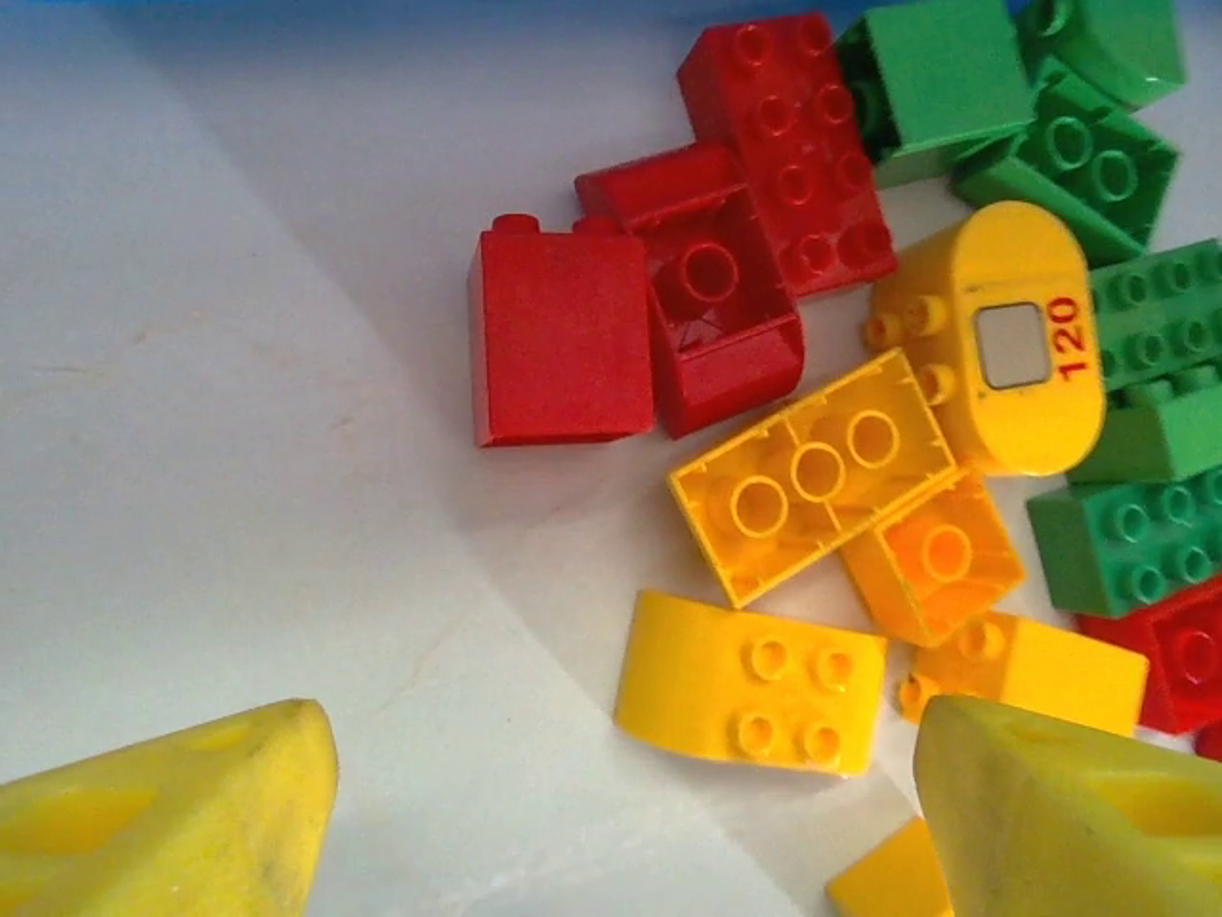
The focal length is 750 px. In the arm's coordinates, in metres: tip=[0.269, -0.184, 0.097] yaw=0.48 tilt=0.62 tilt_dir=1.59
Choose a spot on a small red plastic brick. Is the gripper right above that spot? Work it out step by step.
Small red plastic brick: pixel (562, 373)
Where the gripper would land: (520, 649)
Gap right in the picture ≈ 0.002 m
Gap up in the picture ≈ 0.054 m
Picture right, in the arm's axes = (cos(yaw), sin(yaw)) = (cos(0.48), sin(0.48)) = (0.887, 0.462)
Picture up, in the arm's axes = (-sin(yaw), cos(yaw)) = (-0.462, 0.887)
Move = gap right · picture right + gap up · picture up = 0.002 · (0.887, 0.462) + 0.054 · (-0.462, 0.887) = (-0.023, 0.049) m
Target = tip + move = (0.269, -0.184) + (-0.023, 0.049) = (0.246, -0.135) m
Length of the move = √((-0.023)² + 0.049²) = 0.054 m
Lined up (within 0.02 m)? 0.054 ≥ 0.02, so no
